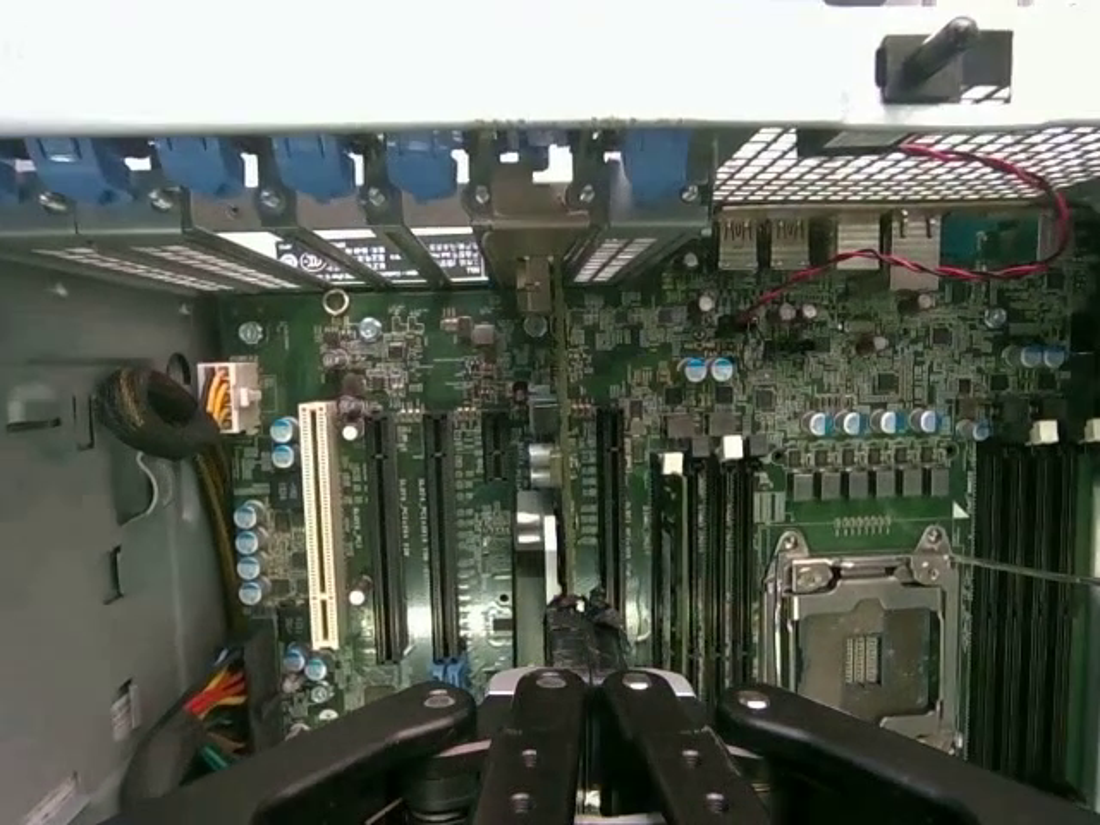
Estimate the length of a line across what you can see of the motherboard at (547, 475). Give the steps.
Actual span ≈ 30.9 cm
Endpoints: (233, 468), (1070, 489)
Span in pixels = √((1070 - 233)² + (489 - 468)²) = 837 px
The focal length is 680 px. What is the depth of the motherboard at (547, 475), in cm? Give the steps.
Depth = focal length · actual span / span in pixels = 680 · 30.9 / 837 = 25.1 cm
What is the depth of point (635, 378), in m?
0.245
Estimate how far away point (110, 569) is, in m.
0.183
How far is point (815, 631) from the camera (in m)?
0.253
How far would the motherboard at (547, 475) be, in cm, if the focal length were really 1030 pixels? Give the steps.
Depth = focal length · actual span / span in pixels = 1030 · 30.9 / 837 = 38.0 cm
